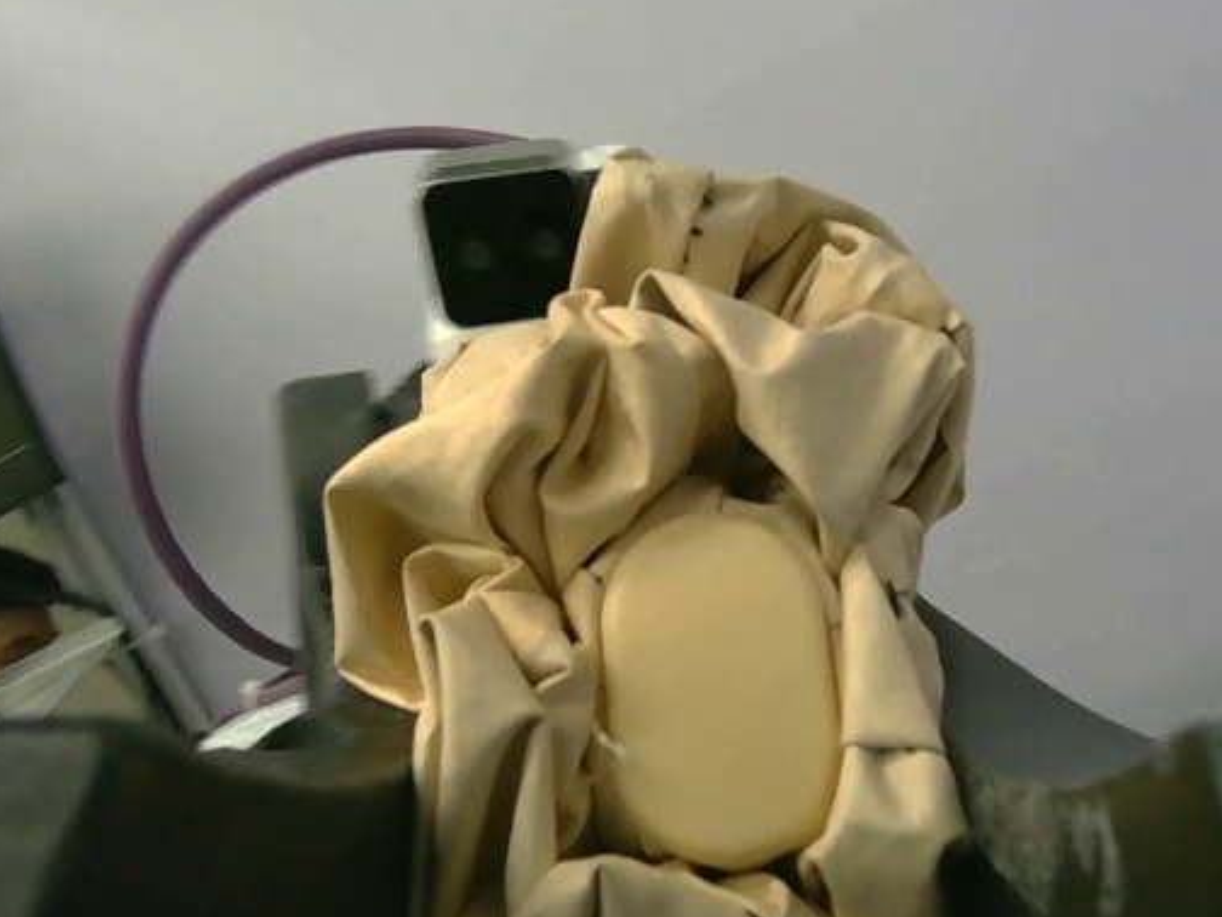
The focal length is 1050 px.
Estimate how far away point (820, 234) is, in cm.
11.2
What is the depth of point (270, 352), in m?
0.69
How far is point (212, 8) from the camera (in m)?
0.67
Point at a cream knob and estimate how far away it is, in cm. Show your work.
Position in the image: (718, 692)
Edges: (708, 515), (732, 869)
Apparent size = sqrt((732 - 708)^2 + (869 - 515)^2) = 355 px
Actual size ≈ 2.8 cm
Depth = focal length * actual size / apparent size = 1050 * 2.8 / 355 = 8.3 cm
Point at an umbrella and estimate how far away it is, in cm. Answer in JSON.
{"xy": [718, 425], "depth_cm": 9.7}
